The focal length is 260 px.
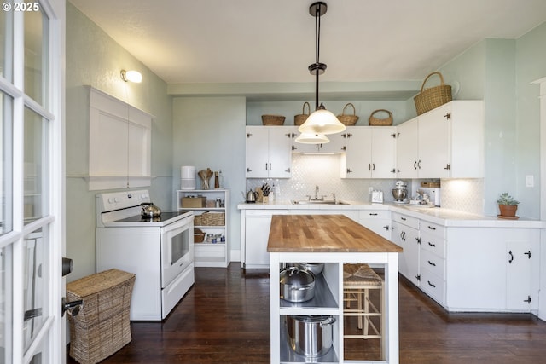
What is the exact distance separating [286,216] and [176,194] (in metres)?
2.16

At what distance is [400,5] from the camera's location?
86.9 inches

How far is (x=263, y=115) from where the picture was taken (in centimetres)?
423

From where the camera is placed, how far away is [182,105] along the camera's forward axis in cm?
421

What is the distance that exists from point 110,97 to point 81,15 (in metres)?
0.70

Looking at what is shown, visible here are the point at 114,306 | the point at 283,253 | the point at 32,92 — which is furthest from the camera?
the point at 114,306

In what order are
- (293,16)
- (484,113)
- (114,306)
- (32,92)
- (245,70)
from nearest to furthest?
(32,92) → (114,306) → (293,16) → (484,113) → (245,70)

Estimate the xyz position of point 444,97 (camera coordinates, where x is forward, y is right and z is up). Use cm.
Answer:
(306, 204, 100)

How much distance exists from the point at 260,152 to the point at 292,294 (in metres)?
2.71

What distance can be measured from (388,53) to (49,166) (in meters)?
3.37

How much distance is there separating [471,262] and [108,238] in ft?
11.5

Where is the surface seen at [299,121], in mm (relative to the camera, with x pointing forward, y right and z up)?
(4117, 415, 967)

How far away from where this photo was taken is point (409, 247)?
10.7 feet

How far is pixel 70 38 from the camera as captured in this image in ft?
7.07

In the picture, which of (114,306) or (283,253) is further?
(114,306)

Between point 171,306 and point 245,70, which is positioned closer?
point 171,306

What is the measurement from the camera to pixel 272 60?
3.22 m

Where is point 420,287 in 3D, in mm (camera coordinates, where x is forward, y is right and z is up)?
(3053, 1741, -1252)

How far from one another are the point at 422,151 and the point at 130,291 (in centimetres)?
363

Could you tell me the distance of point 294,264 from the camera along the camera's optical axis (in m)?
2.85

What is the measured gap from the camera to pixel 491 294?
253 centimetres

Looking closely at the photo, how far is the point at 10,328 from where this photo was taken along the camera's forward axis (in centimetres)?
59

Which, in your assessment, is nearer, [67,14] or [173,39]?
[67,14]
